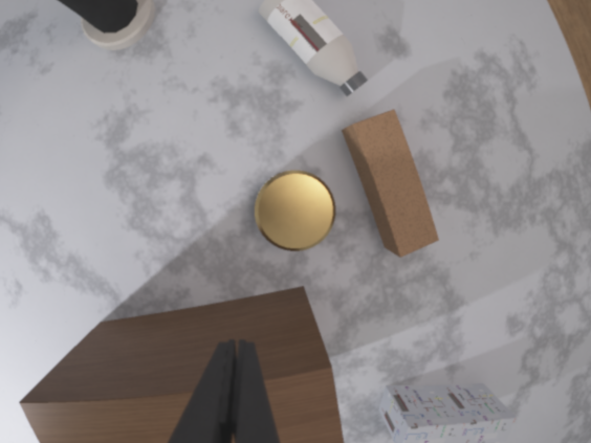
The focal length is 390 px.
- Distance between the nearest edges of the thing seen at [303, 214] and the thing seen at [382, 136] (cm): 4.0
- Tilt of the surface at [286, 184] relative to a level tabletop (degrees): 0
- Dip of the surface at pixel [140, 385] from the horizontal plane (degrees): 90
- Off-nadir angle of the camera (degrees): 9
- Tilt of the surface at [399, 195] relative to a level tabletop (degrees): 0
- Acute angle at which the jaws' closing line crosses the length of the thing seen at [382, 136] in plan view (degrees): 69
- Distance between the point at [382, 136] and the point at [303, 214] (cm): 11.3
